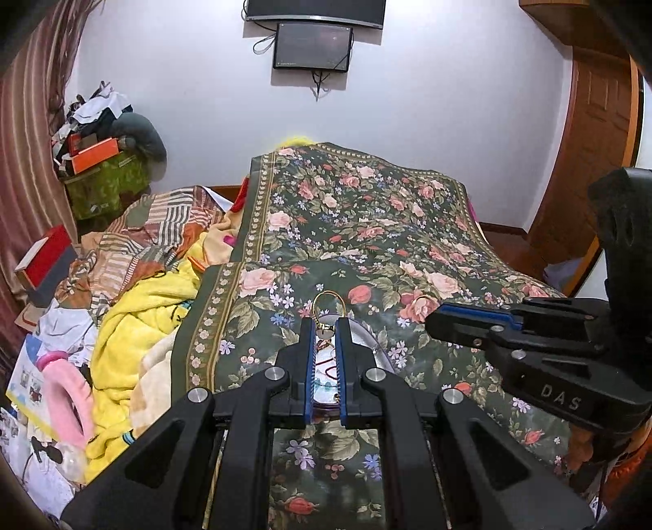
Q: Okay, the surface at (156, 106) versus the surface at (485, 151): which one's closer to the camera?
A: The surface at (156, 106).
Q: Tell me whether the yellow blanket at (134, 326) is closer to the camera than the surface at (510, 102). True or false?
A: True.
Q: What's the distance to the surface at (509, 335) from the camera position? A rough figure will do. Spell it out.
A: Nine centimetres.
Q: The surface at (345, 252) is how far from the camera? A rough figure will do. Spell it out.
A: Forty-three centimetres.
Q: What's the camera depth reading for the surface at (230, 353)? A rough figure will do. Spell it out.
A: Twenty-three centimetres.
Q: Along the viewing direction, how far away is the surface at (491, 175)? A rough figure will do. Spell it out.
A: One hundred fifty-three centimetres.
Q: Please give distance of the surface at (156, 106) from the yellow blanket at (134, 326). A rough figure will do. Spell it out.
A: One hundred forty-seven centimetres.
